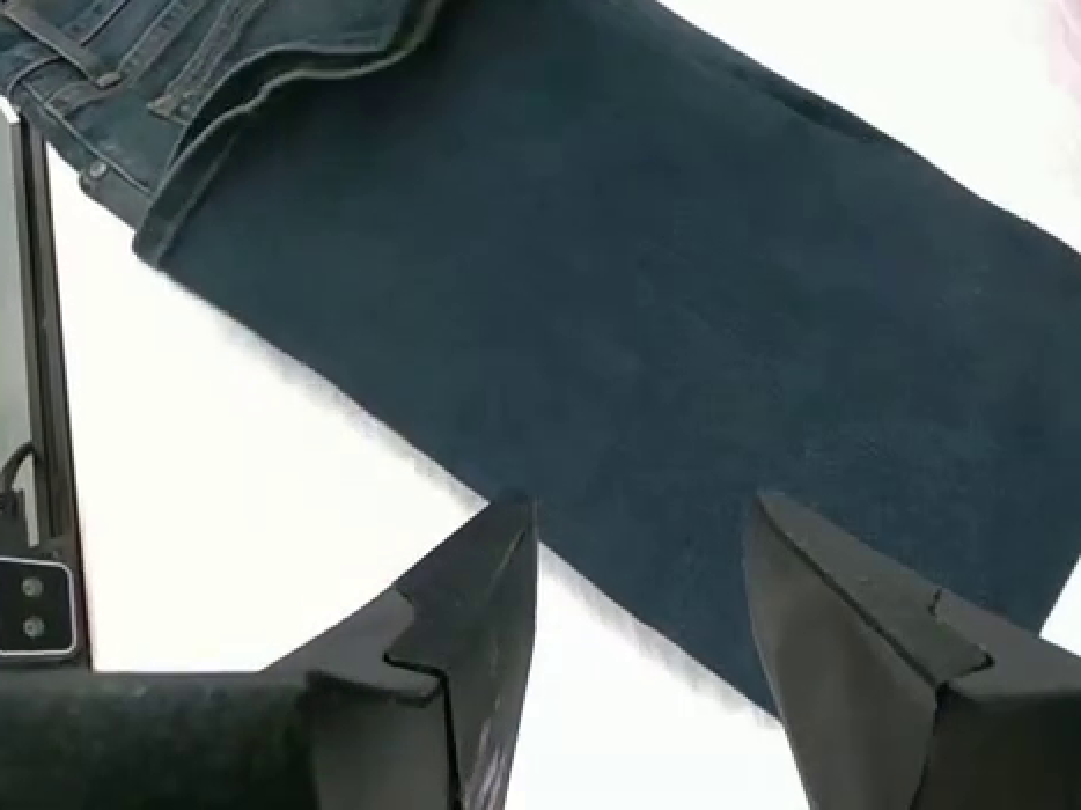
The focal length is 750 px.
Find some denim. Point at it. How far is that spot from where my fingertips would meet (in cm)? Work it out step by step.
Where the fingertips would meet: at (640, 524), depth ≈ 10.9 cm
Denim: at (651, 290), depth ≈ 35.8 cm
Forward = object depth − fingertip depth = 35.8 − 10.9 = 24.9 cm
Right of the fingertips ≈ 3.0 cm
Down from the fingertips ≈ -6.9 cm
Distance = √(forward² + right² + down²) = √(24.9² + 3.0² + (-6.9)²) = 26.0 cm
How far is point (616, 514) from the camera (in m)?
0.333
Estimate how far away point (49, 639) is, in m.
0.332
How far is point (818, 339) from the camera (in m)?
0.344
